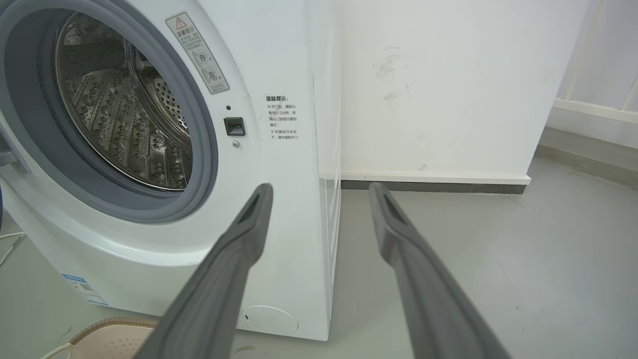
(1) What's the depth to pixel [134, 292]?
Solution: around 51.2 cm
(2) Based on this photo, what's the distance between pixel [134, 292] and pixel [565, 312]?
Solution: around 96.9 cm
(3) From the camera, how far is pixel [85, 70]?
Solution: around 49.8 cm
